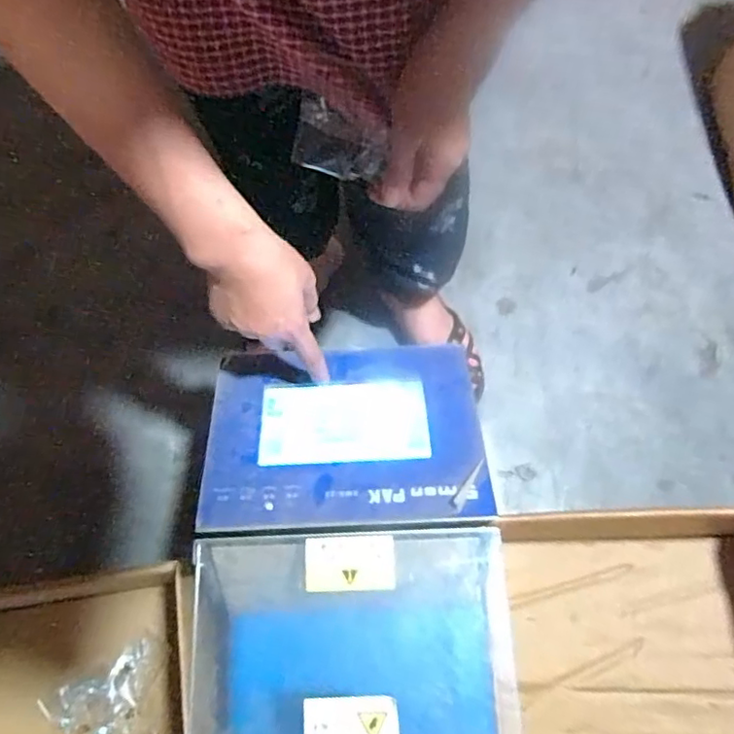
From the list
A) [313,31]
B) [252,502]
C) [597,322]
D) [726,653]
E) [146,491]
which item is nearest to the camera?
[313,31]

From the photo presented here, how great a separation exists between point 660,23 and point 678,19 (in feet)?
0.102

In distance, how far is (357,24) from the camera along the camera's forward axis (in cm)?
43.9

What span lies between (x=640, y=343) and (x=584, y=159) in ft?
1.177

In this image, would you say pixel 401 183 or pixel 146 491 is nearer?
pixel 401 183

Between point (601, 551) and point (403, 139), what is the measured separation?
24.63 inches

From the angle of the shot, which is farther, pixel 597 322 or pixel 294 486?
pixel 597 322

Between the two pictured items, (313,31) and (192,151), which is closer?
(192,151)

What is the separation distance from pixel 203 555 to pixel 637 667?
22.94 inches

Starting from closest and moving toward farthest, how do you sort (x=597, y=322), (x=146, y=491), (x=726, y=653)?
1. (x=726, y=653)
2. (x=146, y=491)
3. (x=597, y=322)

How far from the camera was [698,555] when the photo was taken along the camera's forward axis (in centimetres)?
75.4

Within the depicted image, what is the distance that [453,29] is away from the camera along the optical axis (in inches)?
16.85

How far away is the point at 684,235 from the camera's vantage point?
3.255ft

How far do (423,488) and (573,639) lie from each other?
0.426m

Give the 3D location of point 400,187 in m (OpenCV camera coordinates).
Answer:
(0.027, -0.152, 0.496)

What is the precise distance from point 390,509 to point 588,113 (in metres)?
0.938

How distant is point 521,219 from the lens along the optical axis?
1.020 m

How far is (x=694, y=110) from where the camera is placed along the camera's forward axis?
1.095 meters

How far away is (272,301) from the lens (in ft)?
1.500

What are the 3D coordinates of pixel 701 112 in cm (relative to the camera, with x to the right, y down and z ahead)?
(61.1, -46.6, 109.2)

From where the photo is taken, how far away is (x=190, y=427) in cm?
90.7

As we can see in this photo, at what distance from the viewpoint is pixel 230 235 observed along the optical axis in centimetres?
40.6

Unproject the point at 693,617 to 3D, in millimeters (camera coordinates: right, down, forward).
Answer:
(407, 314, 734)
